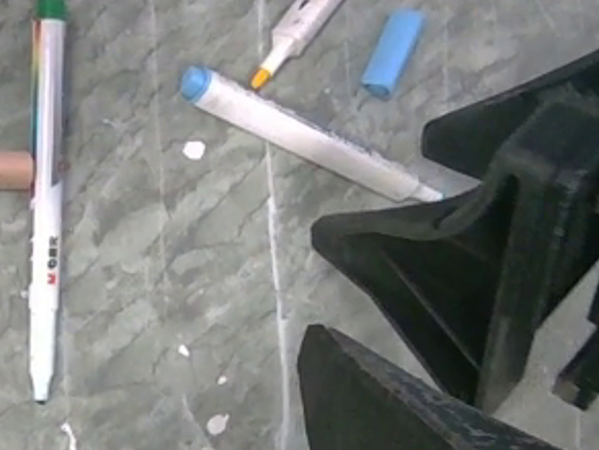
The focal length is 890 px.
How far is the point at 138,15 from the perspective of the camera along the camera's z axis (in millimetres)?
296

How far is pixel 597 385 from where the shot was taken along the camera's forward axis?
247 millimetres

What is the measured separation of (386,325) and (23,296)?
0.442 ft

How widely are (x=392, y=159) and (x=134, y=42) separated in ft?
0.346

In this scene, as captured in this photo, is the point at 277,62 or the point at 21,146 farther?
the point at 277,62

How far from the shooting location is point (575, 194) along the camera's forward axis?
19.0cm

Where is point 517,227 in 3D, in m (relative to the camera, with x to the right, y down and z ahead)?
(0.045, 0.001, 0.203)

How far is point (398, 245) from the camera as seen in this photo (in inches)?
10.37

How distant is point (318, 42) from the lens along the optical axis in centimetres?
32.7

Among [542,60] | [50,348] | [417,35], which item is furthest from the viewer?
[542,60]

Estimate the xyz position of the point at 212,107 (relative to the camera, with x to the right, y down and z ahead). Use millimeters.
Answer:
(-30, -39, 301)

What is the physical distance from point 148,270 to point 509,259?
5.07 inches

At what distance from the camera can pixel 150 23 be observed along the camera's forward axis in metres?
0.298

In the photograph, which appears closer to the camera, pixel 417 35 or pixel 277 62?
pixel 277 62

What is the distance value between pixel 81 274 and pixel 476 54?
174 millimetres

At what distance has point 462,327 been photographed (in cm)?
26.2

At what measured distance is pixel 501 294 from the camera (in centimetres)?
22.2

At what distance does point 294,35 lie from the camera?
0.311 meters

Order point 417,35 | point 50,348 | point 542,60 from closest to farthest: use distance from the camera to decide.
point 50,348 < point 417,35 < point 542,60

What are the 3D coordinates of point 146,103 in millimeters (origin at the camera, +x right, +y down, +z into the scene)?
(-52, -41, 297)

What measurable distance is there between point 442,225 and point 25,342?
135mm

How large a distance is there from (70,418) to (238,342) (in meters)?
0.064
